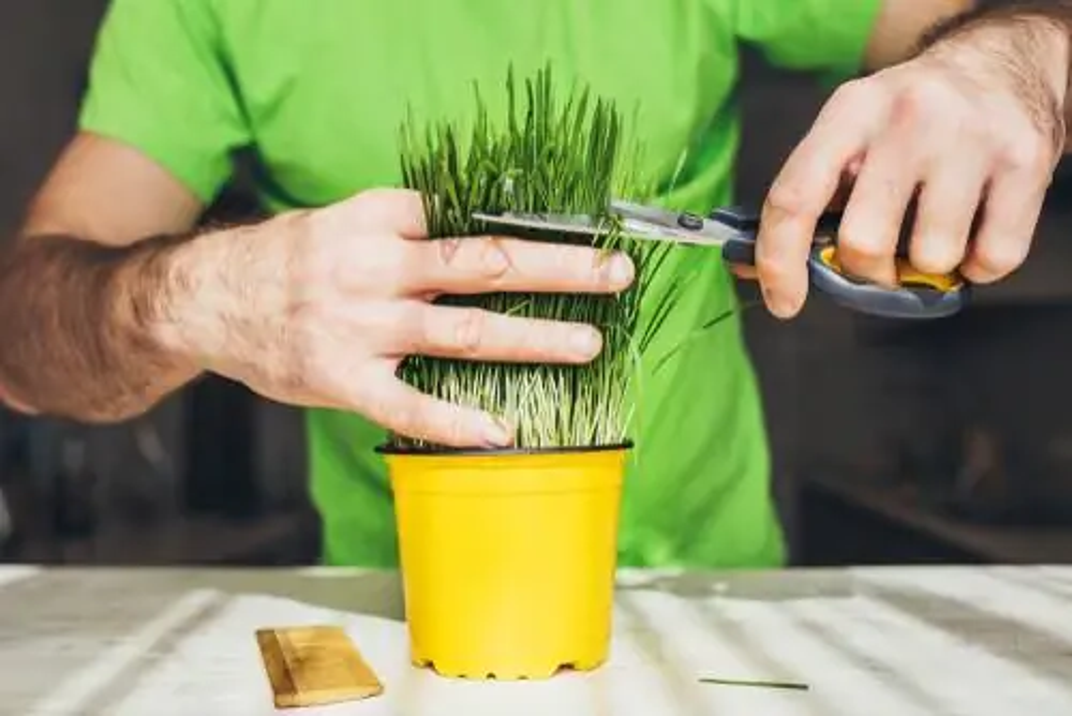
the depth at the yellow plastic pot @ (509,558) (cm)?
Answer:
It's about 87.5 cm away.
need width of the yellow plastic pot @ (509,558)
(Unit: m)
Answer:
Maybe 0.090 m.
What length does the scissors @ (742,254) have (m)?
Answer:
My estimate is 0.209 m.
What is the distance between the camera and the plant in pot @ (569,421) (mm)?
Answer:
That's 906 mm.
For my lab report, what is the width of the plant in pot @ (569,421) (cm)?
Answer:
9.4 cm wide.
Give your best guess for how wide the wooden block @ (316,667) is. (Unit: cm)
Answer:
3.3 cm, roughly.
